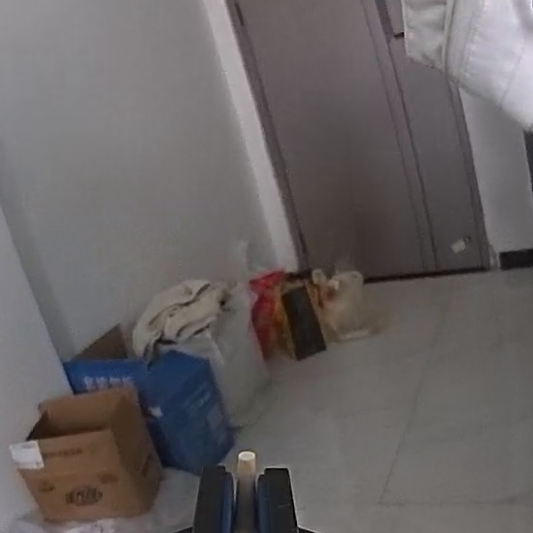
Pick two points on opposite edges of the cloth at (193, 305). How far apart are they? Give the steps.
Actual size ≈ 29.3 cm
Edges: (132, 336), (229, 288)
Size in pixels = √((229 - 132)² + (336 - 288)²) = 108 px
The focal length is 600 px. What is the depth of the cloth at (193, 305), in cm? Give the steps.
Distance from the camera = focal length × actual size / size in pixels = 600 × 29.3 / 108 = 162.8 cm
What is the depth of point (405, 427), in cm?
148.4
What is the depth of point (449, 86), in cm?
209.1
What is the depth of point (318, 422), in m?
1.627
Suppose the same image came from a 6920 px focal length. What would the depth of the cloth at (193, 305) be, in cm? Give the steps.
Distance from the camera = focal length × actual size / size in pixels = 6920 × 29.3 / 108 = 1877.4 cm
